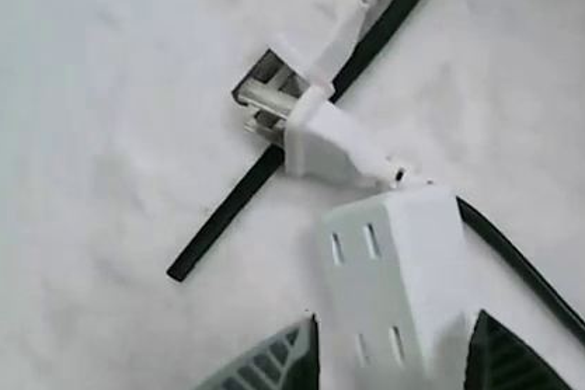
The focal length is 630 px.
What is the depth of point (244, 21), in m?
0.18
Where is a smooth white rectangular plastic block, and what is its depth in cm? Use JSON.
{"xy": [393, 250], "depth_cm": 13.8}
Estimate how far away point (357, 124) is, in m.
0.16
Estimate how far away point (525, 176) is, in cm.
15.0
